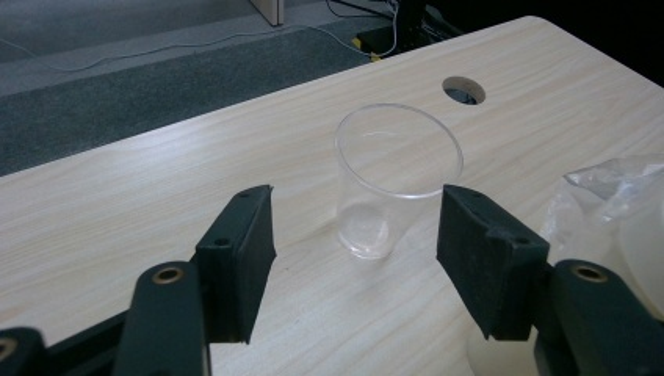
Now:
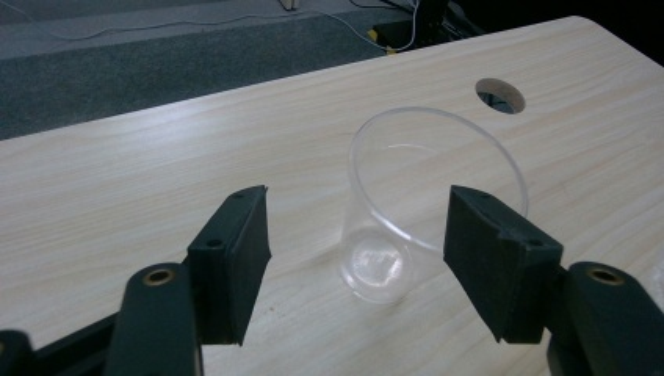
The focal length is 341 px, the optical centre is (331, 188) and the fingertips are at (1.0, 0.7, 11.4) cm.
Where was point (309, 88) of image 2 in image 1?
[300, 98]
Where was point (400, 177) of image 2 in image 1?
[379, 159]
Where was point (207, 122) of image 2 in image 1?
[207, 136]
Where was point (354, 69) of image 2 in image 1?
[340, 77]
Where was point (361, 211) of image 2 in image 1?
[352, 191]
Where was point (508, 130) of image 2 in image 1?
[470, 119]
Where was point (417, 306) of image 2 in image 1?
[402, 259]
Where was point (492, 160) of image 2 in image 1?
[452, 146]
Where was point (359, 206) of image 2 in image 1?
[349, 187]
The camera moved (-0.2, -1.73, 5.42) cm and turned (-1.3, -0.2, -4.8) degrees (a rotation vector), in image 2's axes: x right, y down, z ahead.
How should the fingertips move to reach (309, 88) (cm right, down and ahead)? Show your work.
In image 1: (300, 98)
Lens distortion: small
Without the rotation = (300, 98) rotated by (1.3, 0.2, 4.8) degrees = (309, 87)
Parallax in y = 87 - 88 = -1 px, too small to triangulate
Estimated depth ≈ 28.7 cm
Right of the camera = (x - centre x) · depth / focal length = (309 - 331) · 28.7 / 341 = -1.9 cm
Down from the camera = (y - centre y) · depth / focal length = (88 - 188) · 28.7 / 341 = -8.4 cm
From the fingertips = (right, down, depth) - fingertips = (-1.9, -8.4, 28.7) - (1.0, 0.7, 11.4) = (-2.9, -9.1, 17.3) cm
Between the fingers? no
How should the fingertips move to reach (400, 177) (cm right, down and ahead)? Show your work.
In image 1: (379, 159)
Lens distortion: small
Without the rotation = (379, 159) rotated by (1.3, 0.2, 4.8) degrees = (383, 155)
Parallax in y = 155 - 177 = -22 px
Pixels from centre = 155 - 188 = -33 px
Depth = (focal length · move down - pixels from centre · move ahead) / parallax = (341 · (-1.73) - (-33) · 5.42) / (-22) = (-589.93 - (-178.86)) / (-22) = -411.07 / (-22) = 18.7 cm
Right of the camera = (x - centre x) · depth / focal length = (400 - 331) · 18.7 / 341 = 3.8 cm
Down from the camera = (y - centre y) · depth / focal length = (177 - 188) · 18.7 / 341 = -0.6 cm
From the fingertips = (right, down, depth) - fingertips = (3.8, -0.6, 18.7) - (1.0, 0.7, 11.4) = (2.8, -1.3, 7.3) cm
Between the fingers? no
